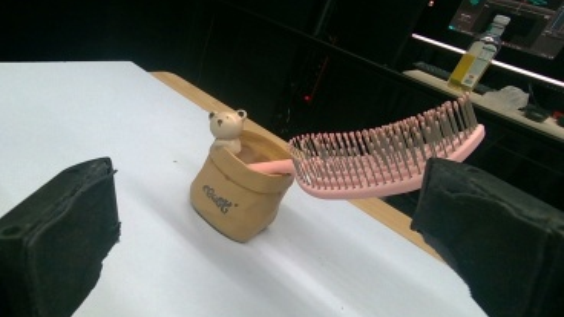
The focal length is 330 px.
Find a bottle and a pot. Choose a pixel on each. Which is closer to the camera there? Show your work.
Bottle: at (477, 52), depth ≈ 106.3 cm
Pot: at (241, 195), depth ≈ 27.6 cm
Comparison: 27.6 < 106.3
Answer: pot
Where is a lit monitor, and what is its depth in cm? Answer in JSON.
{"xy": [515, 2], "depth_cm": 120.2}
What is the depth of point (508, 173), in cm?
141.2
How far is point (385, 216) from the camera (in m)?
0.446
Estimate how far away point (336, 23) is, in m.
1.818
